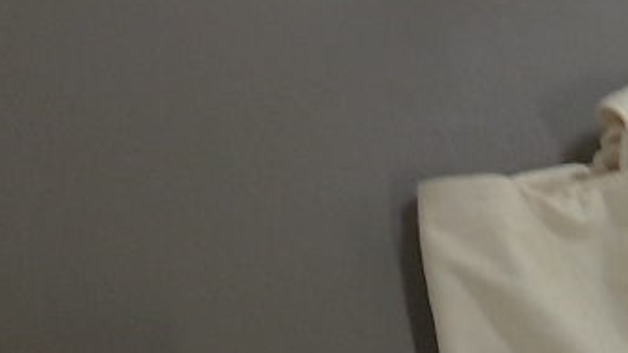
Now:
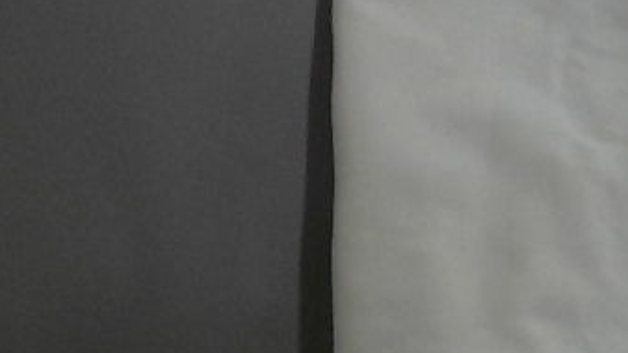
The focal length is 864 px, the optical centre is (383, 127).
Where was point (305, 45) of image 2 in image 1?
out of view
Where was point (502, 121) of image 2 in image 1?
out of view
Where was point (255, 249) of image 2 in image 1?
out of view
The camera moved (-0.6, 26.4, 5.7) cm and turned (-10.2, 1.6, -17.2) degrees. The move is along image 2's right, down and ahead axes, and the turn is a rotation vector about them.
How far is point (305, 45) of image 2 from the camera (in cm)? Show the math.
Same point in image 1: out of view, so can't triangulate
Depth by eye ~ 18.5 cm
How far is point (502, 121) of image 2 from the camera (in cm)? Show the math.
Same point in image 1: out of view, so can't triangulate
Depth by eye ~ 19.1 cm
